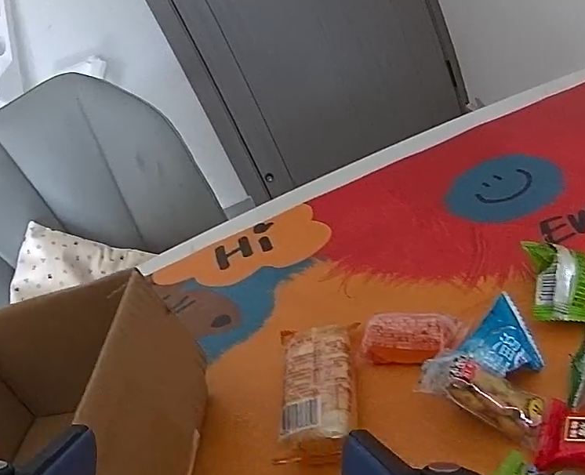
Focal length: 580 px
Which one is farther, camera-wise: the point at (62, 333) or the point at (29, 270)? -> the point at (29, 270)
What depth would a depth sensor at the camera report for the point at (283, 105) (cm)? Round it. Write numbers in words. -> one hundred ninety-six centimetres
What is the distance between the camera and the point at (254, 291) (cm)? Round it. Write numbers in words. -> forty-four centimetres
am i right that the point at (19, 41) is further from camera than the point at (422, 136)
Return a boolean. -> true
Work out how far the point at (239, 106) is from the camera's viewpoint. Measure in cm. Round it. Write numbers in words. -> one hundred ninety-three centimetres
